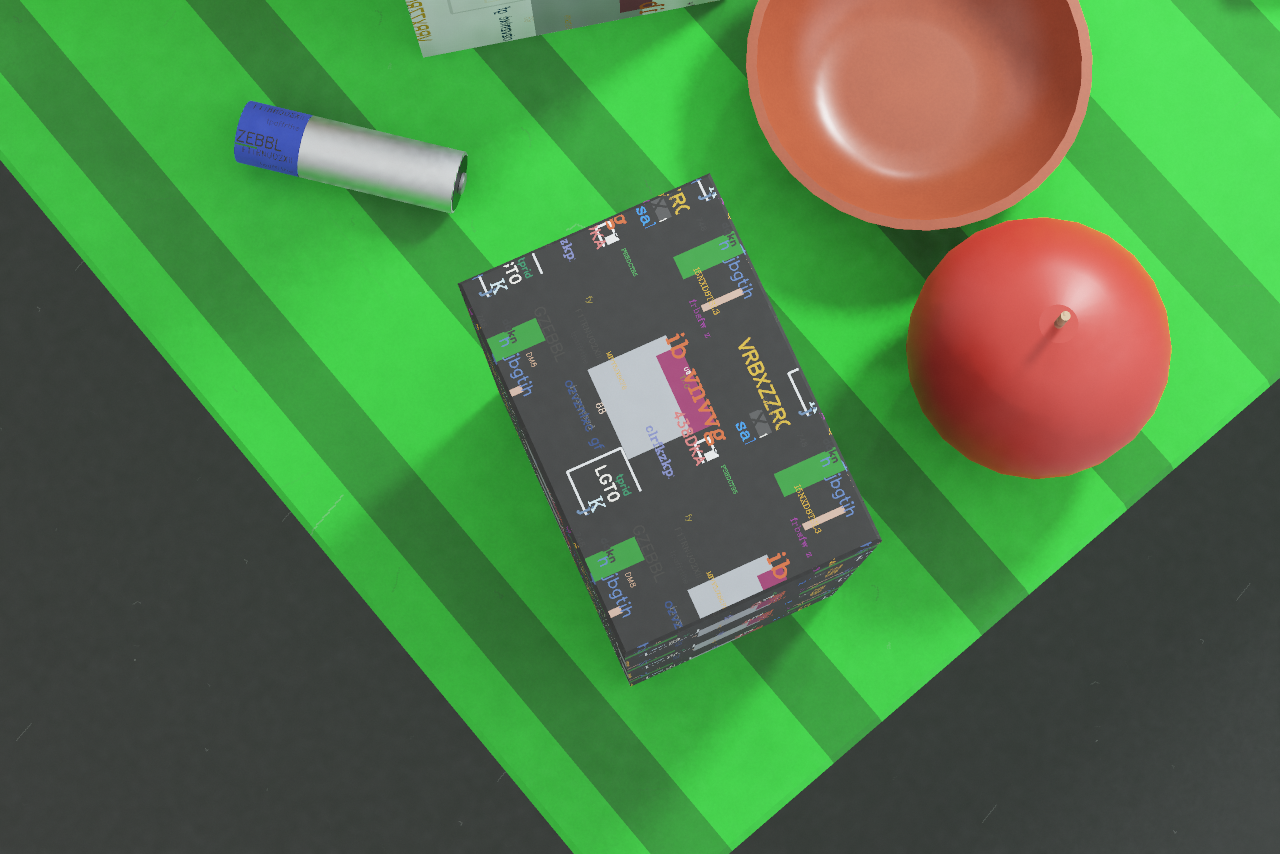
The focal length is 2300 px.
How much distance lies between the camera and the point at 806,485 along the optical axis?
514 millimetres

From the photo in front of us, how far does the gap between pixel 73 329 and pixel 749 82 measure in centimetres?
73.7

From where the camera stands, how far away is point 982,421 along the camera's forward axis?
23.99 inches

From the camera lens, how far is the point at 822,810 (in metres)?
1.254

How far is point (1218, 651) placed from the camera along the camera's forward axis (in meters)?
1.266

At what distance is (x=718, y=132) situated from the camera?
676mm

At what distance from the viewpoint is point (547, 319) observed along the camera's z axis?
1.708ft

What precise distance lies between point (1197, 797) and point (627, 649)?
82.0 cm

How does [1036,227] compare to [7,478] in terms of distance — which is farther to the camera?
[7,478]

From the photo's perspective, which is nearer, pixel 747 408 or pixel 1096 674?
pixel 747 408

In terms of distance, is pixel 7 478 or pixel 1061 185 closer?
pixel 1061 185

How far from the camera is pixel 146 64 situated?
68.0 cm

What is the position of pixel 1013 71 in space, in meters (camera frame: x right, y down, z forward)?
(0.109, -0.104, 0.672)

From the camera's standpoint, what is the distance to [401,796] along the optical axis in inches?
49.45

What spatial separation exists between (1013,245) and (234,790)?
76.2 cm

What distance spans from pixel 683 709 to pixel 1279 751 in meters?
0.702

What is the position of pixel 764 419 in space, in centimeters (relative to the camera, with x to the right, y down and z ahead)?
(2.8, -0.2, 51.7)

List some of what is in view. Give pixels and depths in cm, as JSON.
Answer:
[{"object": "box", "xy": [670, 428], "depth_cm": 51.6}]
